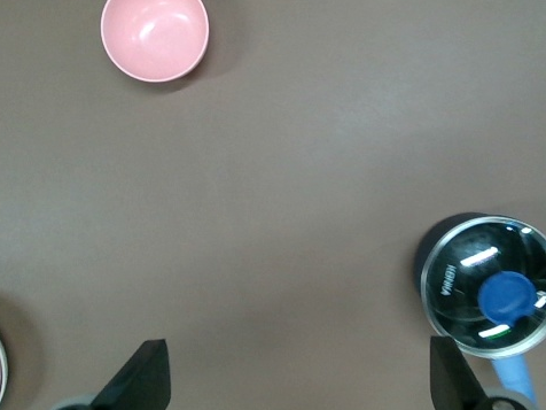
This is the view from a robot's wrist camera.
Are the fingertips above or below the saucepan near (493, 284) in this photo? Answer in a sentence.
The fingertips appear below the saucepan near (493, 284) in the photo.

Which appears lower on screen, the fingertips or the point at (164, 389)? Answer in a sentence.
The point at (164, 389) is lower in the camera image.

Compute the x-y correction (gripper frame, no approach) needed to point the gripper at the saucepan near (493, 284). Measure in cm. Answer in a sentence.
It's 20.4 centimetres to the right and 9.6 centimetres down in the gripper's frame.

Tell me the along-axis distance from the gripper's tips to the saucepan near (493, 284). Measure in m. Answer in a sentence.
Projected onto the approach axis, the distance from the fingertips to the saucepan near (493, 284) comes to 0.338 metres.

